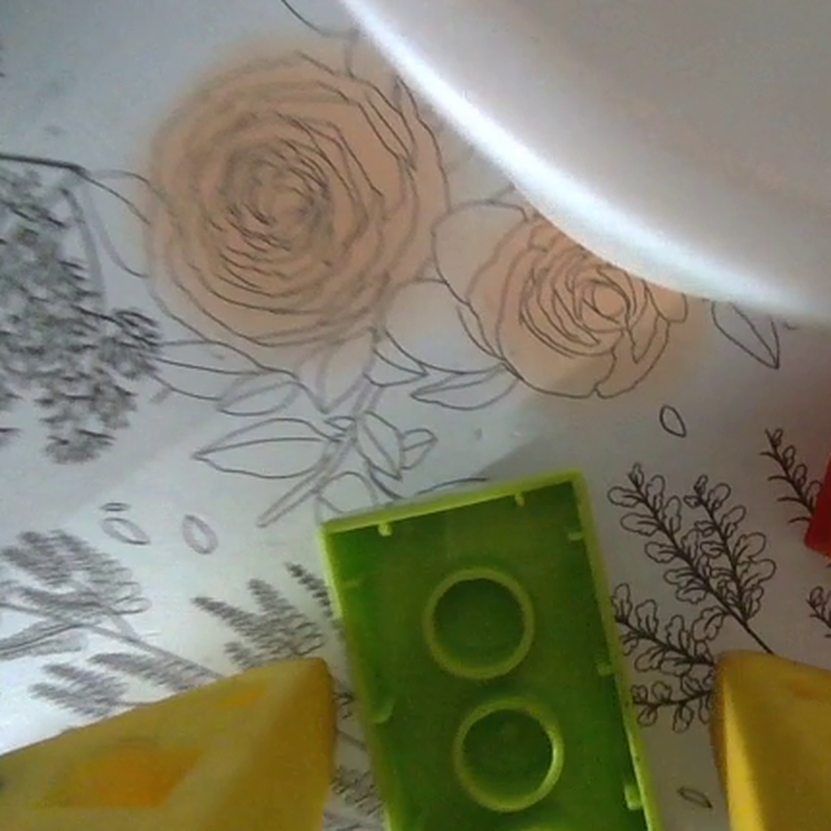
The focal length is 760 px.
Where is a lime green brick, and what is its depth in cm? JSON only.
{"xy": [490, 679], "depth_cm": 9.6}
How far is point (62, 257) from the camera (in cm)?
10.2
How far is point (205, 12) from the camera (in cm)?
10.1
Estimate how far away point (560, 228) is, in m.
0.101
